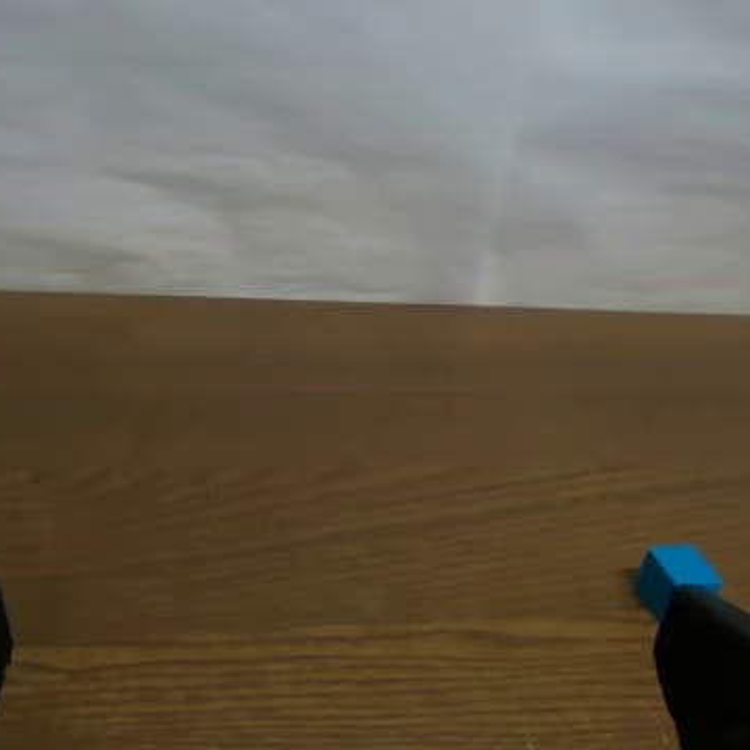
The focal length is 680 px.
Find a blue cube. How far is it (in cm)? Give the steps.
Position in the image: (676, 565)
Edge pixels: (637, 593), (706, 557)
Span in pixels = sqrt((706 - 637)^2 + (593 - 557)^2) = 78 px
Actual span ≈ 3.8 cm
Distance from the camera = focal length * actual span / span in pixels = 680 * 3.8 / 78 = 33.1 cm
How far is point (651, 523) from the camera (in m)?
0.404
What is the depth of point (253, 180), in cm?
58.8
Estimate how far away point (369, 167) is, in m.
0.596
